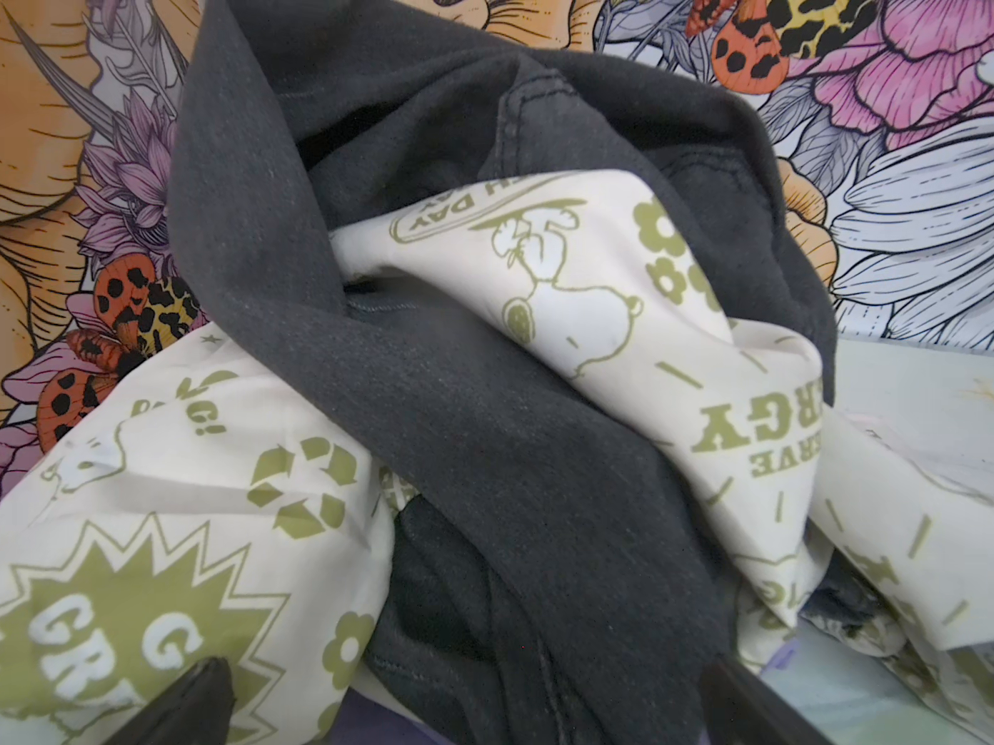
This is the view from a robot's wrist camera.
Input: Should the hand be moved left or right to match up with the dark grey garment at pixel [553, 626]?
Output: right
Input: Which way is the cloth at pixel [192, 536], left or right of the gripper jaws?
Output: left
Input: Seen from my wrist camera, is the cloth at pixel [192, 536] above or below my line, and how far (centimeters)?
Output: 1.5 up
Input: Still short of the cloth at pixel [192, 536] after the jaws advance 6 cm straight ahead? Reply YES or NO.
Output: NO
